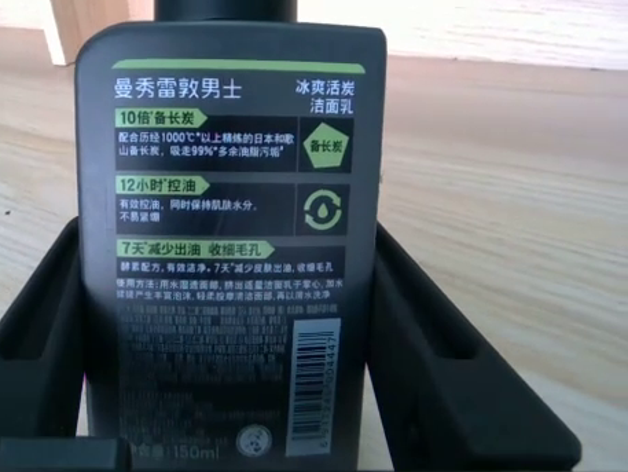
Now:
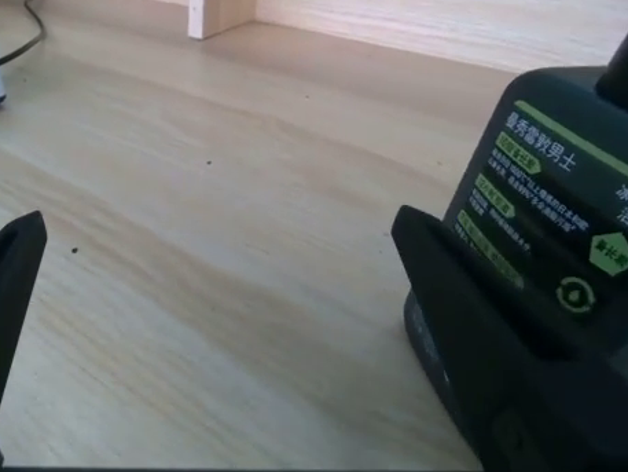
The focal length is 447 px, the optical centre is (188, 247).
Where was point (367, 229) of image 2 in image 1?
hidden
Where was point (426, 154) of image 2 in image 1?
hidden
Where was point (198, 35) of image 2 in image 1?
[61, 62]
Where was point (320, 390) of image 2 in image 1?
out of view
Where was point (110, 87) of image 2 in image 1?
out of view
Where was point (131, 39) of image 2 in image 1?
out of view
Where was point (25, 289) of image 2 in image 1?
on the gripper
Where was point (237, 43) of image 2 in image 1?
hidden
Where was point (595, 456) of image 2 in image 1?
on the gripper
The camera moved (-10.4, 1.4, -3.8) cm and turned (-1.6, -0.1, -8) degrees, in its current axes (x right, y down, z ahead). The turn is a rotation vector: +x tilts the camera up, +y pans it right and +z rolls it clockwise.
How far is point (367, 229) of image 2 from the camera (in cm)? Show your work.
In image 1: hidden, so can't triangulate
Depth ≈ 23.0 cm
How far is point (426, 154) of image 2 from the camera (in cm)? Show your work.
In image 1: hidden, so can't triangulate
Depth ≈ 28.6 cm
